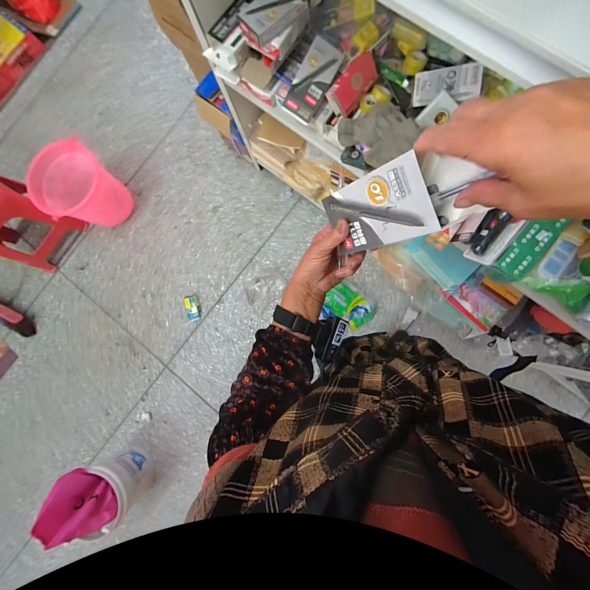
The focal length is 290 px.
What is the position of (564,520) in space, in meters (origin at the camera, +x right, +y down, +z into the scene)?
(0.126, 0.105, 0.135)

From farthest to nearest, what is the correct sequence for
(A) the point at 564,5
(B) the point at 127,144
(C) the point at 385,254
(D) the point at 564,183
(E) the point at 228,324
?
(B) the point at 127,144
(E) the point at 228,324
(C) the point at 385,254
(A) the point at 564,5
(D) the point at 564,183

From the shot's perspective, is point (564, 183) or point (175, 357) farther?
point (175, 357)

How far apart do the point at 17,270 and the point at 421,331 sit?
2022 mm

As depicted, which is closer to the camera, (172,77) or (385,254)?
(385,254)

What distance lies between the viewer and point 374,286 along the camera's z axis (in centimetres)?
135.5

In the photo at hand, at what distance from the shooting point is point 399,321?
1326mm

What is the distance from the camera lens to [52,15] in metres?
1.626

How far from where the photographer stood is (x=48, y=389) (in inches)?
57.45

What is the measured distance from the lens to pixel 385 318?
52.99 inches

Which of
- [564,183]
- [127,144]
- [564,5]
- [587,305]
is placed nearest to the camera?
[564,183]

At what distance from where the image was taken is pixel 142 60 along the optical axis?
1568mm

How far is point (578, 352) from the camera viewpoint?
985 millimetres

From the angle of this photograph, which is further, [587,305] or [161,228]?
[161,228]

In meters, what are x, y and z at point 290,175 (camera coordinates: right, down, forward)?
(-0.017, -0.489, 1.183)

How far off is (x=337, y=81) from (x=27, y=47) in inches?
77.63

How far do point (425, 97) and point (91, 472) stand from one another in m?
1.670

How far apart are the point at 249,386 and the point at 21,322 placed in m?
1.686

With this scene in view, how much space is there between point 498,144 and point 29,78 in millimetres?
2427

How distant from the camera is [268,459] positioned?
252mm

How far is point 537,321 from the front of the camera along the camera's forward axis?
1.035 m

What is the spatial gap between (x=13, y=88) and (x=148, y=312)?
1458 mm

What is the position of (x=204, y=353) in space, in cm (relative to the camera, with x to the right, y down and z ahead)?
(-43.9, 28.1, 140.1)
